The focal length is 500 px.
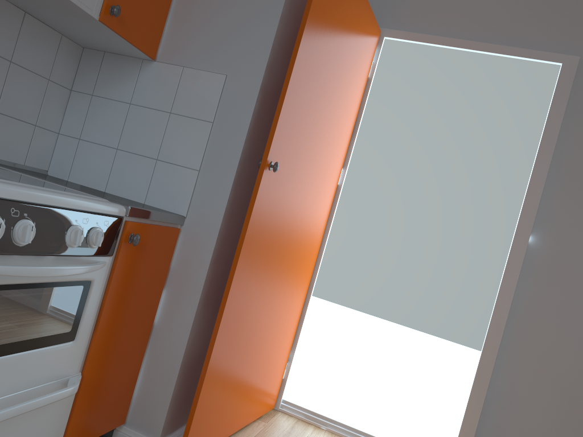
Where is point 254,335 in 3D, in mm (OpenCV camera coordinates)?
(-92, 508, 2089)

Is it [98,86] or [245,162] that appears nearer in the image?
[245,162]

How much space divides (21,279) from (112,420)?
801 millimetres

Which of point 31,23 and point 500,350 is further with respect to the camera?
point 500,350

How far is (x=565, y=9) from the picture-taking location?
2.40m

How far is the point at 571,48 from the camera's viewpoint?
238 cm

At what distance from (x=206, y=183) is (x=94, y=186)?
49 cm

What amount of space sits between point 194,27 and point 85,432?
149 cm

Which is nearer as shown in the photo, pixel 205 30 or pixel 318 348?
pixel 205 30

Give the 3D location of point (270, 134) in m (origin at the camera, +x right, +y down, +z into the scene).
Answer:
(-0.02, -0.28, 1.79)

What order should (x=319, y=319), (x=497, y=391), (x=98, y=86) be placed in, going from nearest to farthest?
(x=98, y=86) < (x=497, y=391) < (x=319, y=319)

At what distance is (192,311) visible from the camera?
1.83 m

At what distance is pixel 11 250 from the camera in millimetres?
1130

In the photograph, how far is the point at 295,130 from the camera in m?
1.94

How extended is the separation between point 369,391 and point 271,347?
553 centimetres

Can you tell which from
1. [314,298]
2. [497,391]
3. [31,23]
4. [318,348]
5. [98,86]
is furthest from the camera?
[314,298]

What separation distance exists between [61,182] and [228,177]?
58 cm

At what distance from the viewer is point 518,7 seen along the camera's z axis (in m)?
2.47

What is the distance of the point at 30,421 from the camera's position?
1365mm

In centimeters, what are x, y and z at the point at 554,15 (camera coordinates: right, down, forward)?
(133, -95, 242)

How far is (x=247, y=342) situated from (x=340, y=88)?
1183 mm

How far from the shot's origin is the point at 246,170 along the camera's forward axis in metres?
1.93

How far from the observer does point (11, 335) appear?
1223mm
